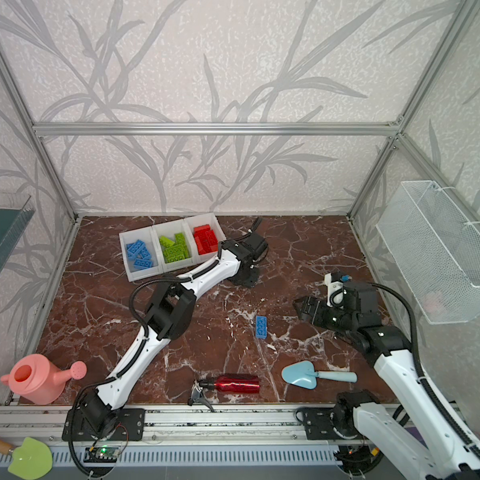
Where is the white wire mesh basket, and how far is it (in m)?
(441, 273), 0.802 m
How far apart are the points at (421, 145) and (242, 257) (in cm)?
67.5
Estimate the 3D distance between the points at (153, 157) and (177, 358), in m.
0.684
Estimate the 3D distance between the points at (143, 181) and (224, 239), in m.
0.396
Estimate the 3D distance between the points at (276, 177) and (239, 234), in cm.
26.4
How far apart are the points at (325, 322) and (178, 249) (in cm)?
55.0
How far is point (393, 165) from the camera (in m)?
1.032
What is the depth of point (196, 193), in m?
1.196
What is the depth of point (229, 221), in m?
1.209
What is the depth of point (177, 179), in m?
1.148
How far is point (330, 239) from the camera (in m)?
1.151
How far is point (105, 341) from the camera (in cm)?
89.8
